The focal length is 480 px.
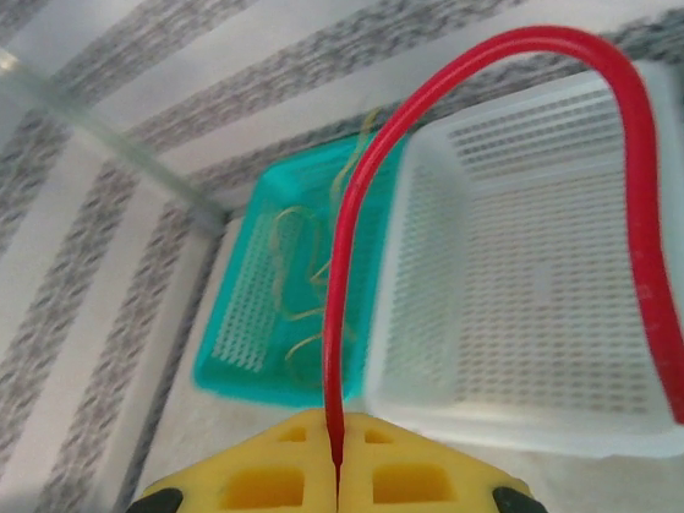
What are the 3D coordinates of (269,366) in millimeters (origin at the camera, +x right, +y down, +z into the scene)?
(-102, 155, 676)

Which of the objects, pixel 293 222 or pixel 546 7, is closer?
pixel 546 7

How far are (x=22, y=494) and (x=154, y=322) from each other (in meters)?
0.319

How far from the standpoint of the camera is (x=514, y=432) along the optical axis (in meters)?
0.360

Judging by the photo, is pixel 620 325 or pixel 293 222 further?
pixel 293 222

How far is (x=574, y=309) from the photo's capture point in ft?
1.551

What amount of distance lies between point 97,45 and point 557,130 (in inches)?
23.64

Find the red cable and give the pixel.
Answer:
(342,276)

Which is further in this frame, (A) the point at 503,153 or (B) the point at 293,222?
(B) the point at 293,222

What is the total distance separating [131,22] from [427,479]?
68.5 centimetres

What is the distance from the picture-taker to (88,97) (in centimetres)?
74.9

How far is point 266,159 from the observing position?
808 millimetres

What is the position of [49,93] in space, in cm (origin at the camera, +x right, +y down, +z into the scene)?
(-45.6, -25.4, 73.2)

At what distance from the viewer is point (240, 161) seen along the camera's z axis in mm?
827

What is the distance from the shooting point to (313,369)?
2.077ft

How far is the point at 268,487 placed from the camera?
0.235ft

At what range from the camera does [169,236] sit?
2.991ft

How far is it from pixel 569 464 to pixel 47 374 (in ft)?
2.345
